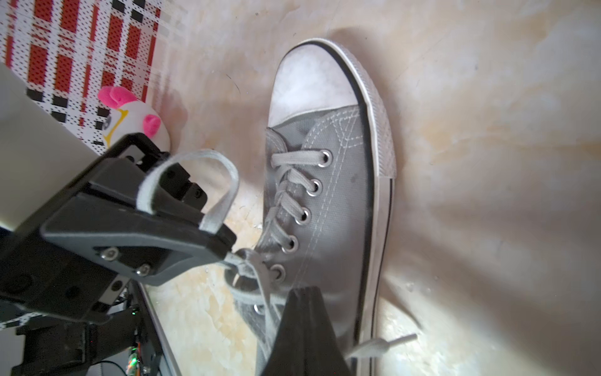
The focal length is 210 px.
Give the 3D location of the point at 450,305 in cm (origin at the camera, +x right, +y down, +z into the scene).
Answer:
(7.8, 5.9, 11.1)

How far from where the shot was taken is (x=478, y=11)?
0.110 meters

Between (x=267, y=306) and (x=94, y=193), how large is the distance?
106mm

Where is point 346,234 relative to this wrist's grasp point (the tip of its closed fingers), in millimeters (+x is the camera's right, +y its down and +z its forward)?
(23, -26, 18)

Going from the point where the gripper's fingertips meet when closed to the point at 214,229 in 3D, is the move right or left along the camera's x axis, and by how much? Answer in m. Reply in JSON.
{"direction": "left", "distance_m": 0.043}

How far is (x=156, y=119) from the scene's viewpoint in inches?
12.61

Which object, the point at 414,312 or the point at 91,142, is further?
the point at 91,142

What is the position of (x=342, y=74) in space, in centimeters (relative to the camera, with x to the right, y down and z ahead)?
(2.3, -5.9, 12.0)

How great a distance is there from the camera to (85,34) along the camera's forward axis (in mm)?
459

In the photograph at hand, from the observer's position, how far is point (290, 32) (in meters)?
0.200

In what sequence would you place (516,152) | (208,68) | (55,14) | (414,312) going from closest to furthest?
(516,152) < (414,312) < (208,68) < (55,14)

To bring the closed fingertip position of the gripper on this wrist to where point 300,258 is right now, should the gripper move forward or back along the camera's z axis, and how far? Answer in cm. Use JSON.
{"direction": "forward", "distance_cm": 2.0}

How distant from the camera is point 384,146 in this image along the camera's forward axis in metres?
0.116

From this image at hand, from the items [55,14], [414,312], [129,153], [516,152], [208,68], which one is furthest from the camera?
[55,14]

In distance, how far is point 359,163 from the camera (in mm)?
113

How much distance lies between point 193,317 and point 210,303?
5.1 centimetres

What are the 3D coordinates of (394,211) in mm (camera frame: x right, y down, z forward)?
(57, 15, 130)

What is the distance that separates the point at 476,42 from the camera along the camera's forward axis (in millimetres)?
109

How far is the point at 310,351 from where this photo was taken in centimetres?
6.4

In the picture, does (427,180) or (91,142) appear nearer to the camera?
(427,180)

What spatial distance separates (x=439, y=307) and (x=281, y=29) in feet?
0.806

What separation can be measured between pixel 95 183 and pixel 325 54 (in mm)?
143

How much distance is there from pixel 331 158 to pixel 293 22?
0.155 metres

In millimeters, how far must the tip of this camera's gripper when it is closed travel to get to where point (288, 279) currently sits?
20

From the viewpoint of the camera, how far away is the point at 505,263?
0.323 ft

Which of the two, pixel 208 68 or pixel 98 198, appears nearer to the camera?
pixel 98 198

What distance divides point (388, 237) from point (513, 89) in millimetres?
92
